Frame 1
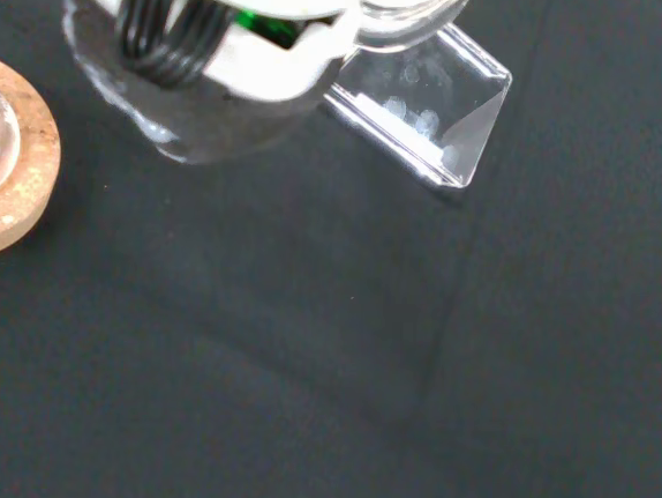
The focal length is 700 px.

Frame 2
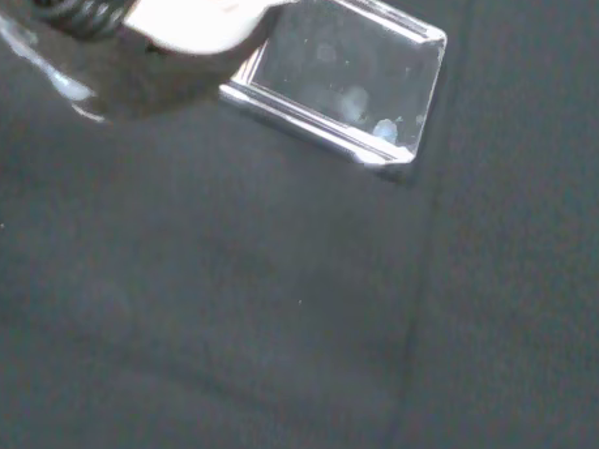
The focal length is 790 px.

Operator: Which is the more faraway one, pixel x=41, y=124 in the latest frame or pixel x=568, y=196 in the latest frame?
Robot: pixel x=568, y=196 in the latest frame
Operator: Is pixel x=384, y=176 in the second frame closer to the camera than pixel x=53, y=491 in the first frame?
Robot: no
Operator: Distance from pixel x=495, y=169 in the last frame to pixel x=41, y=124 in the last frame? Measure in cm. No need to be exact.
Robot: 23 cm
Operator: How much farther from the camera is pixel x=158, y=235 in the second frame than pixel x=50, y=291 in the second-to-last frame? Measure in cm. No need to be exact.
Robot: 5 cm
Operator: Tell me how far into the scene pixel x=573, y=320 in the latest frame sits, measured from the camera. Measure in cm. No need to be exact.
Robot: 40 cm
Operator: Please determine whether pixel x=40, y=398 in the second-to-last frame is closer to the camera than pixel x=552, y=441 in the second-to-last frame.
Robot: yes
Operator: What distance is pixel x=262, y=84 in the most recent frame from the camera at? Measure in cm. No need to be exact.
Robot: 40 cm
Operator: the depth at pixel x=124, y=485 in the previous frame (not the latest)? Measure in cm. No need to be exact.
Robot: 29 cm
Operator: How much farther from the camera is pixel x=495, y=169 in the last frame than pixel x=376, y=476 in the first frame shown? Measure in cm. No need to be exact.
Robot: 9 cm
